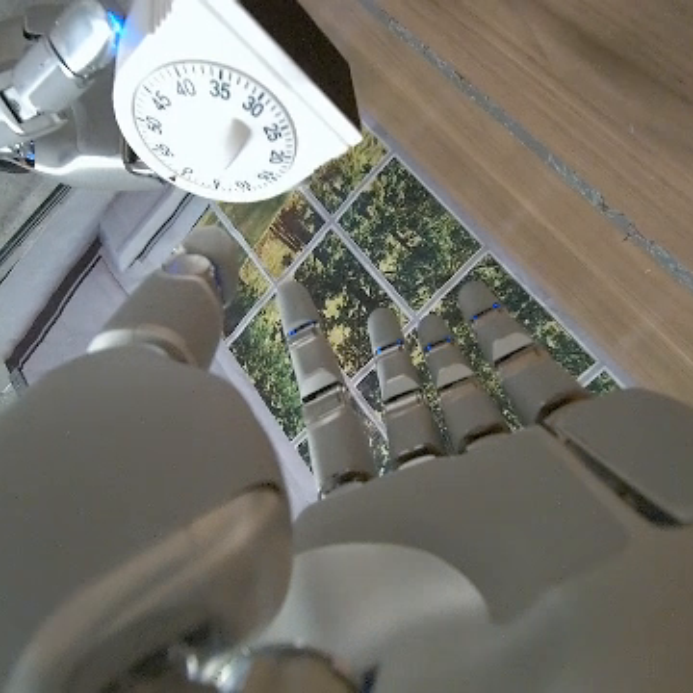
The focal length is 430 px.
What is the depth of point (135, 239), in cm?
77.6
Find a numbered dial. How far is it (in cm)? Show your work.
Pixel: (216, 131)
Opposite edges: (139, 130), (293, 130)
Apparent span = 293 - 139 = 154 px
Actual span: about 6.2 cm
Distance from the camera = focal length * actual span / apparent span = 430 * 6.2 / 154 = 17.3 cm
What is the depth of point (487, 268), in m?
0.570
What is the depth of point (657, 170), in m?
0.221
